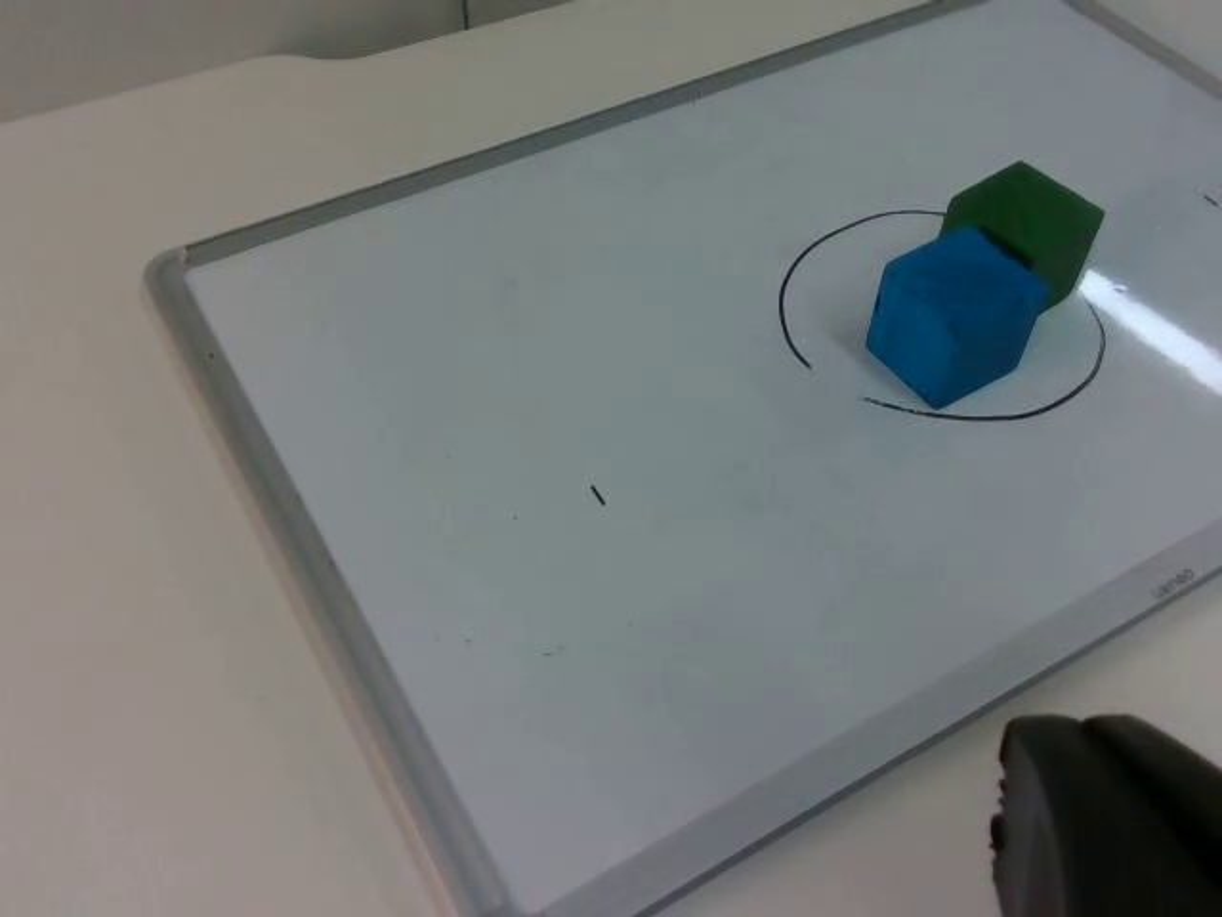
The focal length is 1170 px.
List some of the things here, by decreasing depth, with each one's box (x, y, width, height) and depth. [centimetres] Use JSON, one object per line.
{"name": "green cube", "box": [941, 162, 163, 146], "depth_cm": 51.2}
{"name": "blue cube", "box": [867, 227, 183, 182], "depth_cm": 47.8}
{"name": "whiteboard", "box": [151, 0, 1071, 915], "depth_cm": 45.1}

